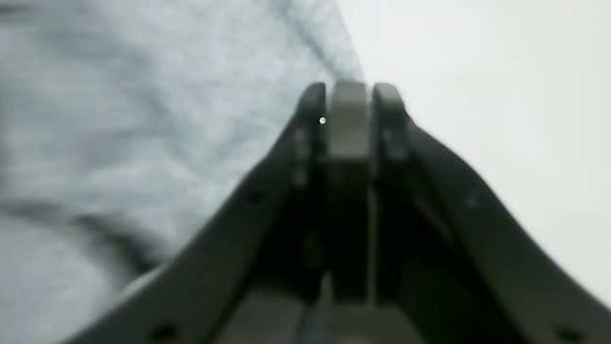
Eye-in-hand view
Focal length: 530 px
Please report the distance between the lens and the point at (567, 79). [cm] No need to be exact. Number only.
26
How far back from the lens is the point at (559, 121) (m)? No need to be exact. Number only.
0.26
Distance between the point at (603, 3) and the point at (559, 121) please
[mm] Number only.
68
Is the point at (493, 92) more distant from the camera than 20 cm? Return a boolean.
true
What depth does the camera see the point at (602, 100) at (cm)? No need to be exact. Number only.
26
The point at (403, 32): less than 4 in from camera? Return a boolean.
false
